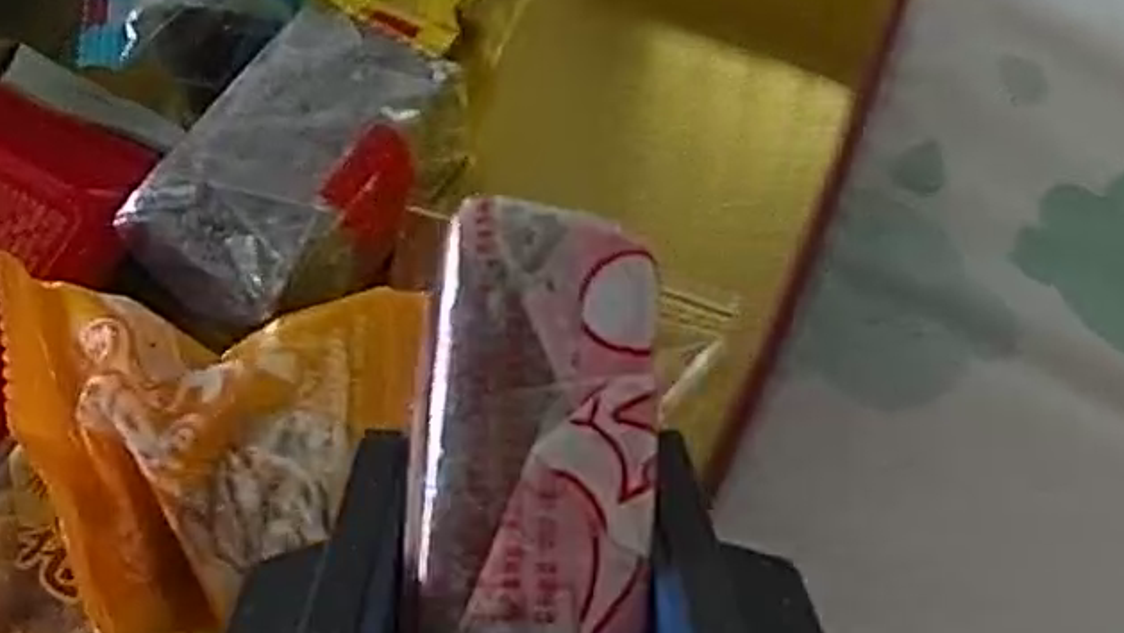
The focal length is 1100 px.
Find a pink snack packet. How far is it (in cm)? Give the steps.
Pixel: (531, 514)
Edge pixels: (413, 461), (652, 474)
Size in pixels = √((652 − 413)² + (474 − 461)²) = 239 px
True size ≈ 2.2 cm
Distance from the camera = focal length × true size / size in pixels = 1100 × 2.2 / 239 = 10.1 cm
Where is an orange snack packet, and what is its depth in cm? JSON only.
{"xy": [183, 465], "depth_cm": 13.4}
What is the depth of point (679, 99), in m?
0.224
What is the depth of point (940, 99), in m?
0.218
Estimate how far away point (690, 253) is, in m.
0.205
